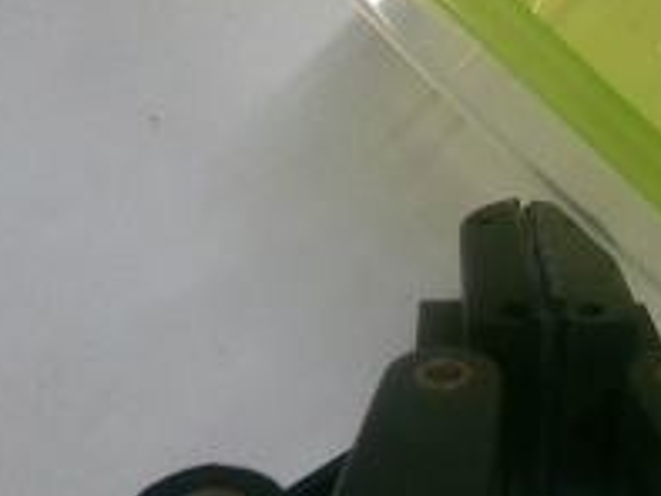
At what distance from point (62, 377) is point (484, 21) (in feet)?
0.28

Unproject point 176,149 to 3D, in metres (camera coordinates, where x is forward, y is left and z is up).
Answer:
(0.125, 0.024, 0.016)

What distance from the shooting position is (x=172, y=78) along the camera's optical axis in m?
0.13

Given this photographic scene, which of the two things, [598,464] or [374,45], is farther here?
[374,45]

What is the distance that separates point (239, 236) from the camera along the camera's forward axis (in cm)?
12.3

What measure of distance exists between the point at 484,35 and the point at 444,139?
19mm

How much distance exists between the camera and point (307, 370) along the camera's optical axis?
0.12m

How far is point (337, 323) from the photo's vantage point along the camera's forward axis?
4.78 inches

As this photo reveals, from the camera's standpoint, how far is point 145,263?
12.2cm

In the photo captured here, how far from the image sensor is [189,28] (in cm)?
12.8

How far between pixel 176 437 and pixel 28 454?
0.02 metres

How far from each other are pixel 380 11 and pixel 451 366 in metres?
0.07

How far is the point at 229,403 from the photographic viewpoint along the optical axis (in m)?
0.12

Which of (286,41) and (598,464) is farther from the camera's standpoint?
(286,41)

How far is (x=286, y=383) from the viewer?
0.12m

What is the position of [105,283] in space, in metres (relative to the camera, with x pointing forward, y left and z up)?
(0.121, 0.034, -0.006)

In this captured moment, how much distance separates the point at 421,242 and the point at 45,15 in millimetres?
69

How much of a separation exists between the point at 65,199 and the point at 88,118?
0.044 feet

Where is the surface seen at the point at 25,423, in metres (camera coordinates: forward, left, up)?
(0.118, 0.044, -0.026)

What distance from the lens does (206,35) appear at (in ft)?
0.42

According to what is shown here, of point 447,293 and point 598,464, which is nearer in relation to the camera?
point 598,464
